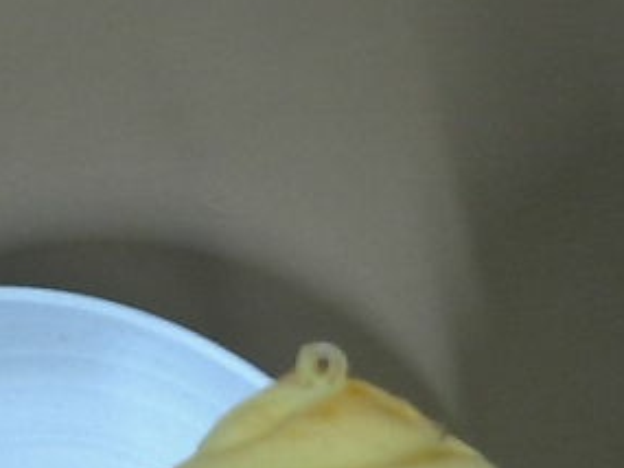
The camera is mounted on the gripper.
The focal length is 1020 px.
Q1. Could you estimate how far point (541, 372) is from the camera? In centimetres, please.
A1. 22.4 centimetres

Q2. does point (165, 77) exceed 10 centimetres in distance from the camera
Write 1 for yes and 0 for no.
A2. 1

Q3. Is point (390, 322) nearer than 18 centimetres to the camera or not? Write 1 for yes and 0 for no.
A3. 0

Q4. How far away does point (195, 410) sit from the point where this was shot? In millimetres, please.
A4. 231 millimetres

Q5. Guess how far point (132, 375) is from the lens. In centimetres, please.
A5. 23.3 centimetres

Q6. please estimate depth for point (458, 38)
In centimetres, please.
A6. 22.1 centimetres

